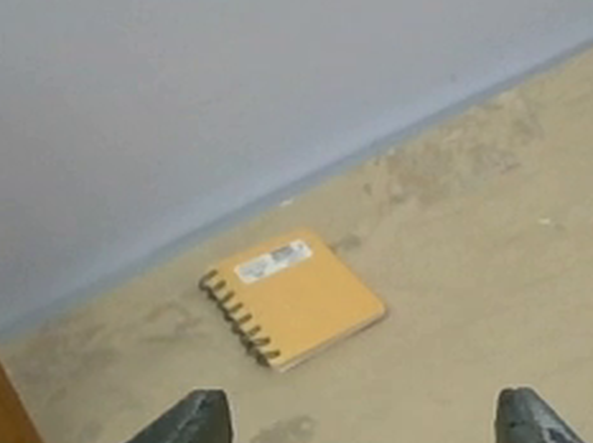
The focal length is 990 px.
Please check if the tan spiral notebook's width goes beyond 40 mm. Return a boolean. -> True
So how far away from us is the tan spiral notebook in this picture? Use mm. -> 628 mm
